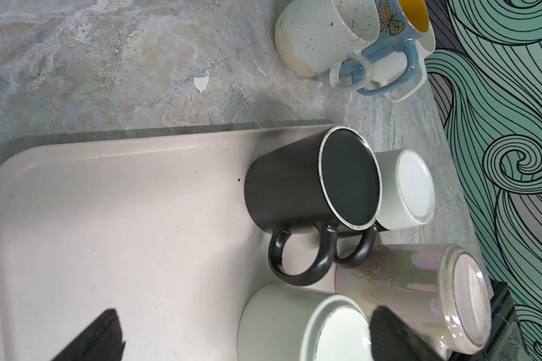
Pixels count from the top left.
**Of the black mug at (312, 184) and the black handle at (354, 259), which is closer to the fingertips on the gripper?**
black mug

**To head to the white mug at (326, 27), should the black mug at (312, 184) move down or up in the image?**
up

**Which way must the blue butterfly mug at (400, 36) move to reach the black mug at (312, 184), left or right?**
left

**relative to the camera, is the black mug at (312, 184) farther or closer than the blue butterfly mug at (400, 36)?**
closer

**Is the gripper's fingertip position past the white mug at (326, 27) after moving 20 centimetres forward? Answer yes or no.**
No.

